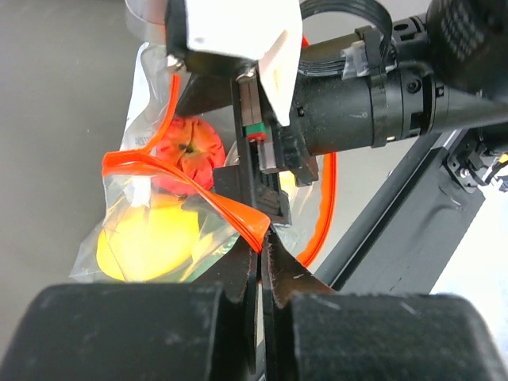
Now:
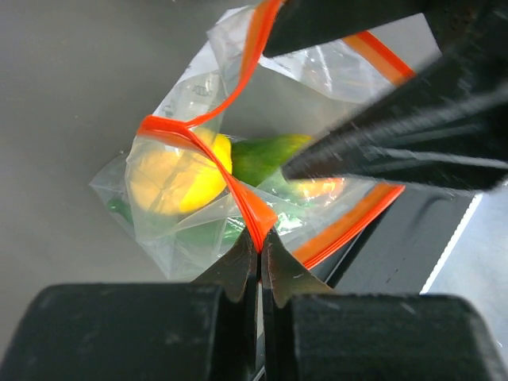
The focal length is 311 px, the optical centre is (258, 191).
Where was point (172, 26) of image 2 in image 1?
hidden
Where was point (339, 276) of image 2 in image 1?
[342, 283]
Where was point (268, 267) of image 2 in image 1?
on the gripper
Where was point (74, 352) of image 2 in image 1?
on the gripper
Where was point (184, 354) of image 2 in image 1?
on the gripper
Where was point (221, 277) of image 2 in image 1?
on the gripper
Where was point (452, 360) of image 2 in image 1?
on the gripper
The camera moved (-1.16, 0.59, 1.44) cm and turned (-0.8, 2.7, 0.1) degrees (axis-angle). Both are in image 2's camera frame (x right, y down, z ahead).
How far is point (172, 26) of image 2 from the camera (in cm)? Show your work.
Match in image 1: hidden, so can't triangulate
Depth ~ 29.2 cm
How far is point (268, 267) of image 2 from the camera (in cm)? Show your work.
Match in image 1: it moves with the camera, so can't triangulate
Depth ~ 9.4 cm
